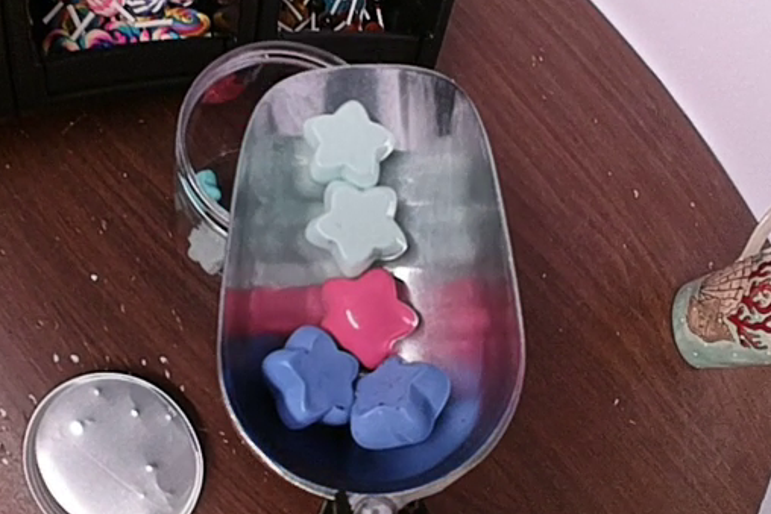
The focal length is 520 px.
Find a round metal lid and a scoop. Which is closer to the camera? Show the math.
Round metal lid: at (113, 457), depth ~ 21.1 cm
Scoop: at (454, 269), depth ~ 10.8 cm
Comparison: 10.8 < 21.1
Closer: scoop
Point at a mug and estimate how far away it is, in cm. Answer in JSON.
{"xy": [768, 310], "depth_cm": 27.3}
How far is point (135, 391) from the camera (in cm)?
22.2
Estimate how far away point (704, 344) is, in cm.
33.0
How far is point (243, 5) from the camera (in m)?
0.23
